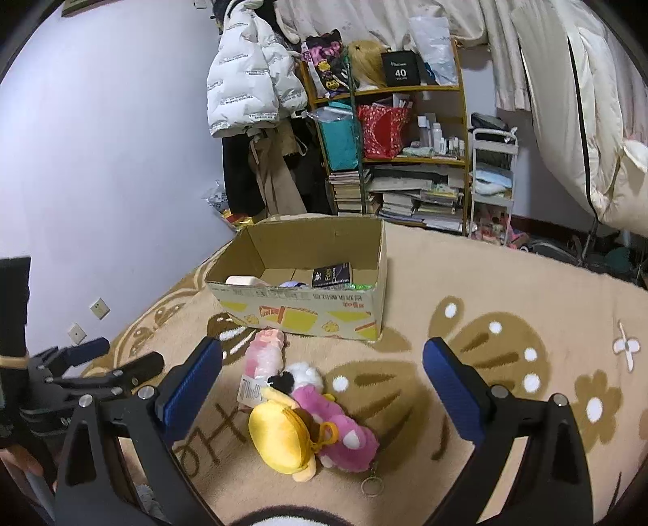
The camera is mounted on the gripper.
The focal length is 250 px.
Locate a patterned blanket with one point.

(506, 308)

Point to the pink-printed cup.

No pink-printed cup in view, so I can't say.

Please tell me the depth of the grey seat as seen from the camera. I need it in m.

This photo doesn't show any grey seat.

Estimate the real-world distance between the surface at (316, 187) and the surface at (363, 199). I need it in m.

About 0.363 m.

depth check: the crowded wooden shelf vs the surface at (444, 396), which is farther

The crowded wooden shelf.

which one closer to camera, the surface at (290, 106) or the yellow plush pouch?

The yellow plush pouch.

